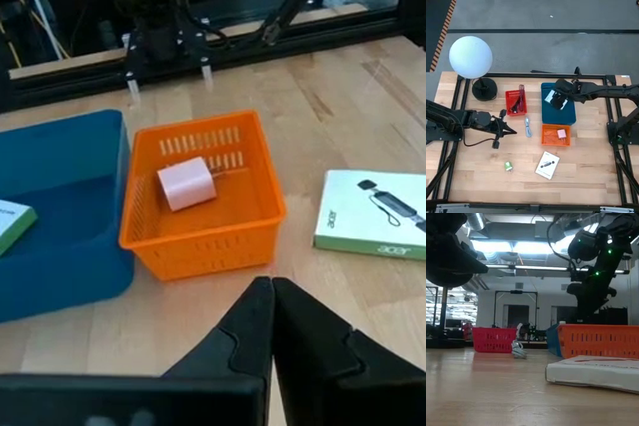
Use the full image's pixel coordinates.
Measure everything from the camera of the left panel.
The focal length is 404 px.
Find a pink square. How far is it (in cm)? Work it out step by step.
Pixel: (188, 184)
Endpoints: (162, 192), (212, 175)
Span in the image = √((212 - 162)² + (192 - 175)²) = 53 px
Physical span ≈ 4.5 cm
Depth = focal length × physical span / span in the image = 404 × 4.5 / 53 = 34.3 cm
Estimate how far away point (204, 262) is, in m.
0.292
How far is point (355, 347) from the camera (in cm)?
6.7
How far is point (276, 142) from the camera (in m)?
0.430
